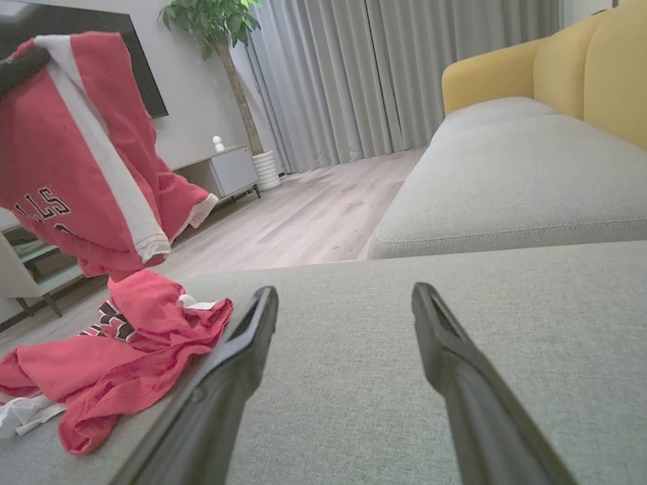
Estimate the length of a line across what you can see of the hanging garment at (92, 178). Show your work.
Physical size ≈ 19.5 cm
Endpoints: (16, 50), (145, 267)
Size in the image = √((145 − 16)² + (267 − 50)²) = 252 px
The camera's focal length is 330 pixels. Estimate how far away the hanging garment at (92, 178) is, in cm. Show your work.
Distance = focal length × physical size / size in the image = 330 × 19.5 / 252 = 25.5 cm
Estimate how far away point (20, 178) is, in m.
0.257
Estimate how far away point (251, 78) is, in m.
3.753
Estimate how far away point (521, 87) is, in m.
2.252
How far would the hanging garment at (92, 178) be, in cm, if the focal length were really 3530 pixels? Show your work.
Distance = focal length × physical size / size in the image = 3530 × 19.5 / 252 = 273.2 cm
